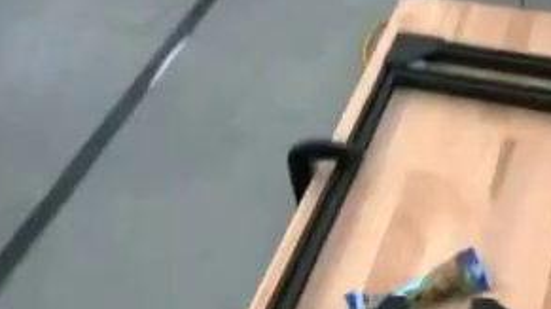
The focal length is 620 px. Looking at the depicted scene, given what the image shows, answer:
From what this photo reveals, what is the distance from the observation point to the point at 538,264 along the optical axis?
0.535 metres

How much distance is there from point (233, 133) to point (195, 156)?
13.6 centimetres

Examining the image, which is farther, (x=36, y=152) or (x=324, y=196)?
(x=36, y=152)

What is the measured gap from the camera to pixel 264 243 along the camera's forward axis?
1668 millimetres

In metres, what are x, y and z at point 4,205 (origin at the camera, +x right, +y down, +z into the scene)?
(-0.786, 0.158, 1.960)

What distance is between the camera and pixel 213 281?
1.624 meters

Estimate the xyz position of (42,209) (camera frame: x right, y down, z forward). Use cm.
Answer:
(-66.9, 16.7, 192.3)

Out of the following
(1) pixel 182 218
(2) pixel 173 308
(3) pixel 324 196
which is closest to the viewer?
(3) pixel 324 196

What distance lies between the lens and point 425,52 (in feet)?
2.411

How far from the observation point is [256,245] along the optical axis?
1.669 m

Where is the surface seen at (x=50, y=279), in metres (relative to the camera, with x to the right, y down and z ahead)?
(-0.596, 0.341, 1.743)

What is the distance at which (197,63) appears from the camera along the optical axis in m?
2.234

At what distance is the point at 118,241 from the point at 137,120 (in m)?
0.472

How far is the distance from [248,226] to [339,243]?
1.135 meters

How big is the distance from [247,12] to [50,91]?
2.419 feet

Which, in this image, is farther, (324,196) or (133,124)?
(133,124)

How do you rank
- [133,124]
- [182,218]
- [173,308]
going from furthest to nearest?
[133,124] > [182,218] > [173,308]

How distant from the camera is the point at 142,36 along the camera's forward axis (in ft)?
7.859

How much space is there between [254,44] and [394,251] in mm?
1744

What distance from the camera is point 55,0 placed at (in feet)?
8.716

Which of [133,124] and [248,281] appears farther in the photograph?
[133,124]

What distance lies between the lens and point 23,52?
2469mm

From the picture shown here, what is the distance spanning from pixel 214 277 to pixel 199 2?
1.236 metres
